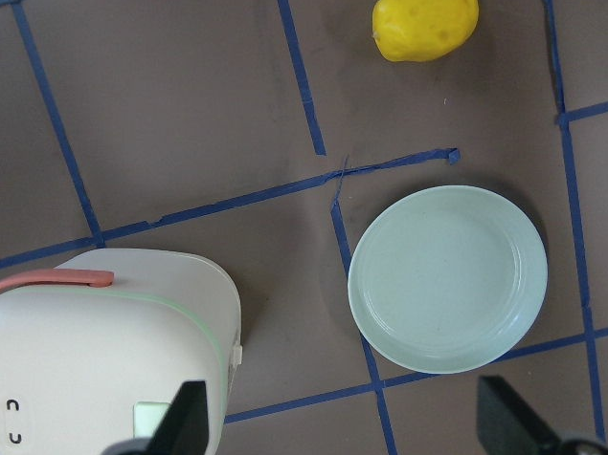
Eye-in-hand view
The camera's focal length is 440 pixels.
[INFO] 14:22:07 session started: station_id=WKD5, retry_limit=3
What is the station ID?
WKD5

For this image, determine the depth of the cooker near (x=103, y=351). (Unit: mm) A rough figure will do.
292 millimeters

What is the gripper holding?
Nothing

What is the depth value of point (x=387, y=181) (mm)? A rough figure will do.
445 millimeters

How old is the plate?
I can't tell the plate's age from the photo.

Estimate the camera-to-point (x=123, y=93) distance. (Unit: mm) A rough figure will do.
428 millimeters

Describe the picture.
A round pale plate, a yellow object and a white appliance with a reddish handle sit on a brown surface marked with blue tape lines, with dark gripper fingers at the bottom edge.

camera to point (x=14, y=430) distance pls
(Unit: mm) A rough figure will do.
301 millimeters

